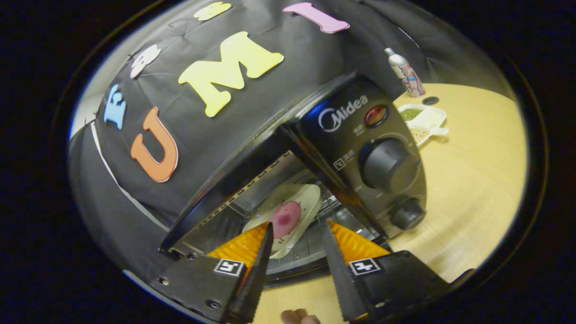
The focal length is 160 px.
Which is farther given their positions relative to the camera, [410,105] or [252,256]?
[410,105]

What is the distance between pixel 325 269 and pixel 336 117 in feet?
0.640

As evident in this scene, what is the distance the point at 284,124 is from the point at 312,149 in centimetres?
2.0

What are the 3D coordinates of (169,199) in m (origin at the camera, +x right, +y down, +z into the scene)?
(-0.557, 0.192, 0.535)

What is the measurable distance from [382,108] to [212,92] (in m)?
0.528

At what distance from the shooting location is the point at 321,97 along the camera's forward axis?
0.221 feet

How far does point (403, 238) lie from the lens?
0.417 feet

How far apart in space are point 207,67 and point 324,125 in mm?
569

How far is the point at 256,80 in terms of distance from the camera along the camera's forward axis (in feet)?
1.398

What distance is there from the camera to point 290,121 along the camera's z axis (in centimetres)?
7.3

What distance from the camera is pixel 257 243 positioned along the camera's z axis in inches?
3.86

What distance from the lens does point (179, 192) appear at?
532 millimetres

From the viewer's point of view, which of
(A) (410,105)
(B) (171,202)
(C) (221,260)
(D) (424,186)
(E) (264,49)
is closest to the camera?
(C) (221,260)

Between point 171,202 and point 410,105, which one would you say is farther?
point 171,202

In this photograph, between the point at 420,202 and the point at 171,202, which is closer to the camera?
the point at 420,202

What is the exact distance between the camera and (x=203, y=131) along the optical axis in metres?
0.467

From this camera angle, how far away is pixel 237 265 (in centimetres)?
6.0

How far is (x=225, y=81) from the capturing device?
418 mm

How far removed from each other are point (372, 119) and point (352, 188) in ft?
0.161

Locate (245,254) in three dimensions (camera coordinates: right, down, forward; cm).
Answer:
(-2.9, 6.8, 8.0)

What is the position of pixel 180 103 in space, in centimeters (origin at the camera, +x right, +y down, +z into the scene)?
(-39.7, -24.1, 41.8)

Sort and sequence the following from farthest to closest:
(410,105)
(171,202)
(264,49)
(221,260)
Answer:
1. (171,202)
2. (264,49)
3. (410,105)
4. (221,260)
